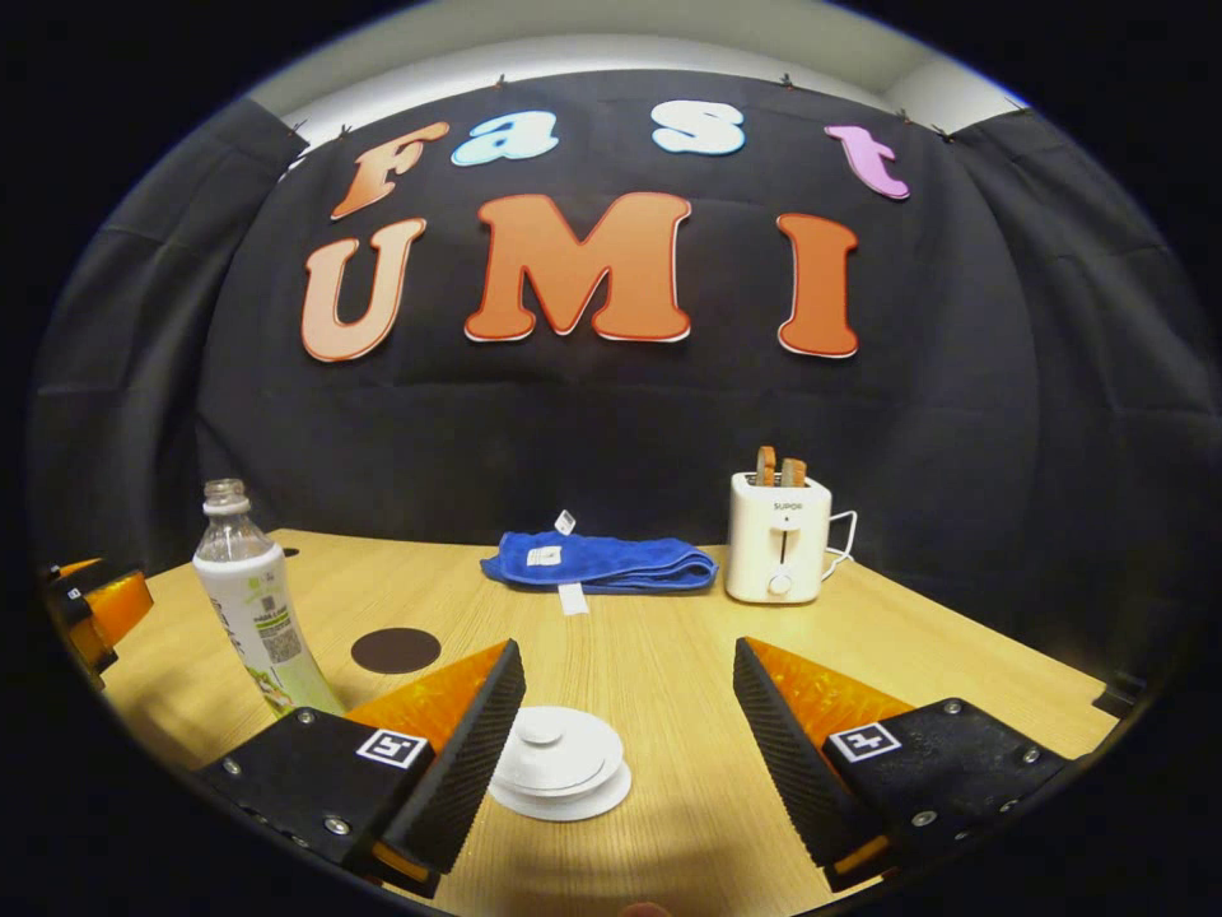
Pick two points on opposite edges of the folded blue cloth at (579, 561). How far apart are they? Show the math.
Physical span ≈ 33.1 cm
Edge pixels: (494, 556), (717, 570)
Apparent span = √((717 - 494)² + (570 - 556)²) = 223 px
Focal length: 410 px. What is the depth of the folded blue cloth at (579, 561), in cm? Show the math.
Depth = focal length × physical span / apparent span = 410 × 33.1 / 223 = 60.9 cm
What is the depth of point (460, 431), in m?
0.699
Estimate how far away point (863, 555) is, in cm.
75.5
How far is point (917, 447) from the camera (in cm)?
69.3
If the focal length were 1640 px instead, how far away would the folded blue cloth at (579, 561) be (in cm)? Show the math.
Depth = focal length × physical span / apparent span = 1640 × 33.1 / 223 = 243.4 cm
